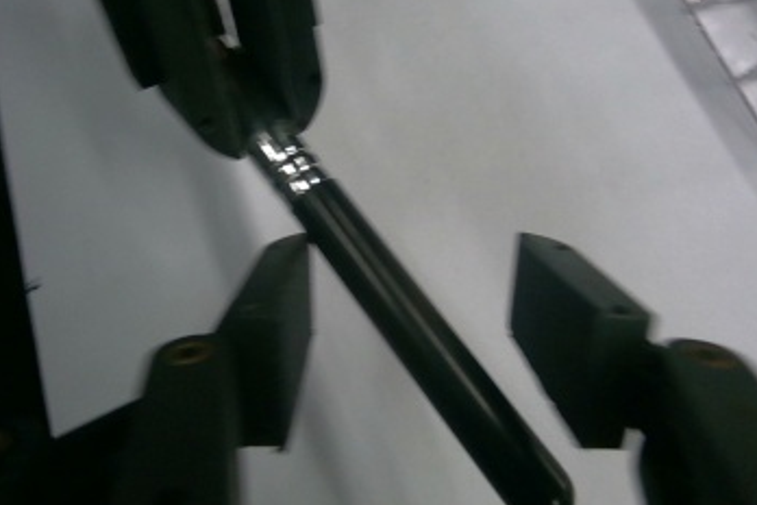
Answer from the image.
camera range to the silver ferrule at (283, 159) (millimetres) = 98
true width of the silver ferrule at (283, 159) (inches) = 0.4
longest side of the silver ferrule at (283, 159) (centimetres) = 1.6
